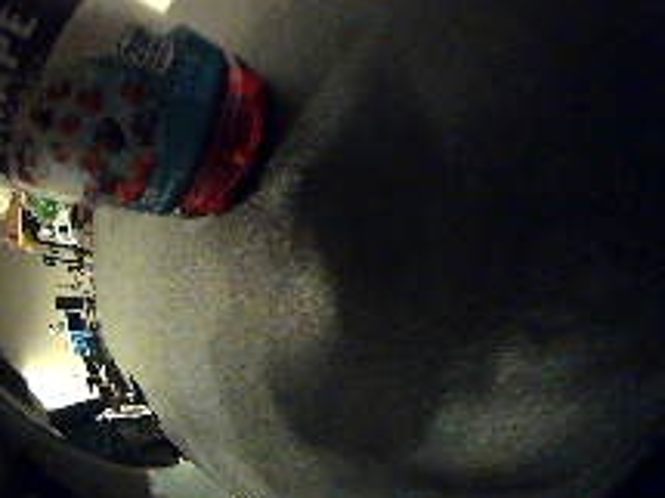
Q: From the camera's point of view, is pixel x=208, y=264 or pixel x=221, y=137 farther away?
Options: pixel x=221, y=137 | pixel x=208, y=264
A: pixel x=208, y=264
Q: Camera-to-pixel x=153, y=286 range?
Options: 1.8 centimeters | 6.8 centimeters | 3.5 centimeters | 13.5 centimeters
A: 13.5 centimeters
Q: Tell me the distance from the viewpoint to pixel x=295, y=221.
Options: 6.6 centimeters | 9.4 centimeters | 19.4 centimeters | 13.5 centimeters
A: 6.6 centimeters
